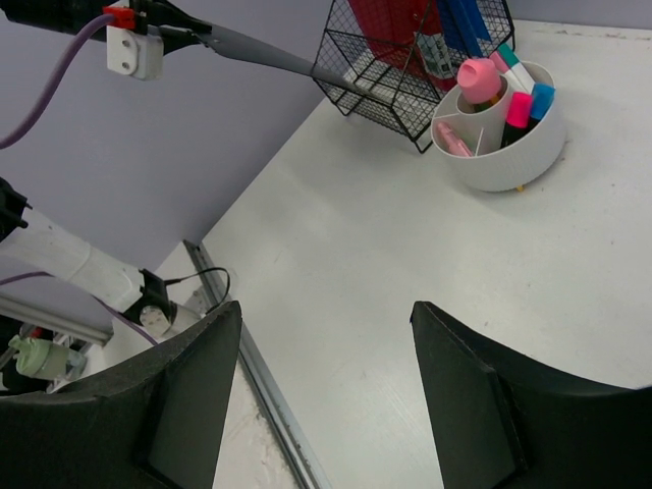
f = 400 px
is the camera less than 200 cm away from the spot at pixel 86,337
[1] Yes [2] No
[1]
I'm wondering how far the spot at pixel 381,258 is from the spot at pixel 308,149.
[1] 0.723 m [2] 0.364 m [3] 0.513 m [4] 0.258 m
[2]
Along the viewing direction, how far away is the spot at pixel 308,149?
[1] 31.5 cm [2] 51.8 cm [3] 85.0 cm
[3]
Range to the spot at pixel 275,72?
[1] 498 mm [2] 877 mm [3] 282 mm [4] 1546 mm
[2]
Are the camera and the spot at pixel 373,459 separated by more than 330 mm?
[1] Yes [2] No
[1]
